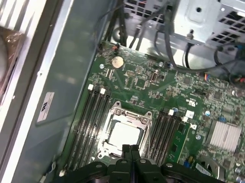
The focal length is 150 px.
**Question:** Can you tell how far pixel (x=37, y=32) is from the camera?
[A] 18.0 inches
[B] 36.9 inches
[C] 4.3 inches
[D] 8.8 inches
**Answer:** C

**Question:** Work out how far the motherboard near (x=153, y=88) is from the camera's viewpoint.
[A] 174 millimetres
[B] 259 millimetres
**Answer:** B

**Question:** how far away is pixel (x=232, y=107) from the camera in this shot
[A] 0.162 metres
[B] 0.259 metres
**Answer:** B

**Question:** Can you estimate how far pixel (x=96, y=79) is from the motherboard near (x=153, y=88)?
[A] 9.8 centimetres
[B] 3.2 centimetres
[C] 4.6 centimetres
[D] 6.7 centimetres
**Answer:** A

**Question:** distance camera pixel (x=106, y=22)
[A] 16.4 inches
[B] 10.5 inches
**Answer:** B

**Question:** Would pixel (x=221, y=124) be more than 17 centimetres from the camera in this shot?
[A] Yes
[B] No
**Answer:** A

